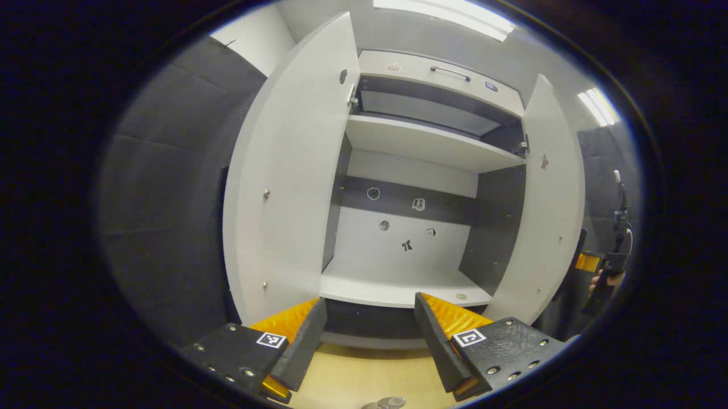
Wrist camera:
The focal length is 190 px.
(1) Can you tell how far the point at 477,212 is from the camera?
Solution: Approx. 594 mm.
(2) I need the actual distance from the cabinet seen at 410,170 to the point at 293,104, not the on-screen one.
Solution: Approx. 537 mm.
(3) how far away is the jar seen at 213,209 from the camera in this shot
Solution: This photo doesn't show any jar.
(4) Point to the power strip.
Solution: I don't see any power strip in this image.
